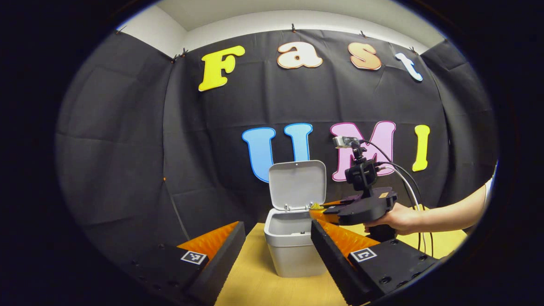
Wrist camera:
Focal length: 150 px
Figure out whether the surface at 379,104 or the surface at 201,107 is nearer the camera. surface at 379,104
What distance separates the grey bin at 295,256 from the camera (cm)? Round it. 36
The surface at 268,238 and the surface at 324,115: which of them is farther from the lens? surface at 324,115
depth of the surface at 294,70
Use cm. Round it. 65
